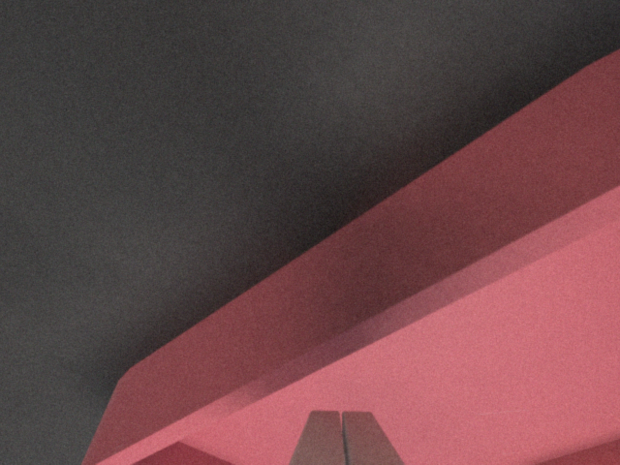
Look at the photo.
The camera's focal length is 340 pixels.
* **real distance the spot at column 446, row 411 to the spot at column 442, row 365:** 1.1 inches
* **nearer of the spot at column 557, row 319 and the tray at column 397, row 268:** the tray at column 397, row 268
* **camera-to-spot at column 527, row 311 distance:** 3.7 inches
